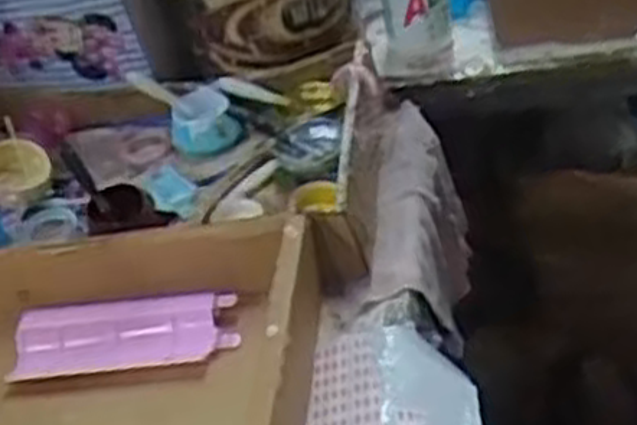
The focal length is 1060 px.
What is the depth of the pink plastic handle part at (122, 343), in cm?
59.0
